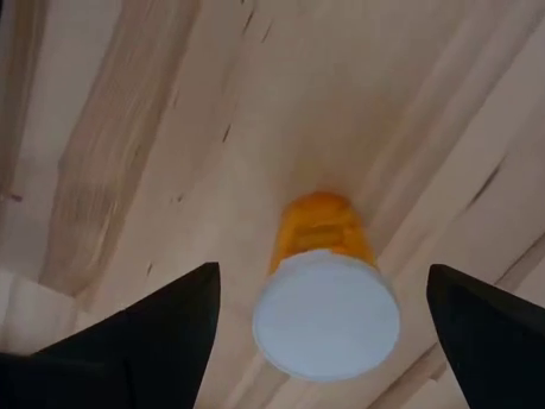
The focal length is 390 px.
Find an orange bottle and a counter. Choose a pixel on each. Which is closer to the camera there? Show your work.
Orange bottle: at (323, 302), depth: about 10.8 cm
Counter: at (211, 107), depth: about 15.4 cm
Depths: 10.8 < 15.4
Answer: orange bottle
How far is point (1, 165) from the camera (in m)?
0.167
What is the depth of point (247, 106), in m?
0.154
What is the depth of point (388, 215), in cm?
17.2
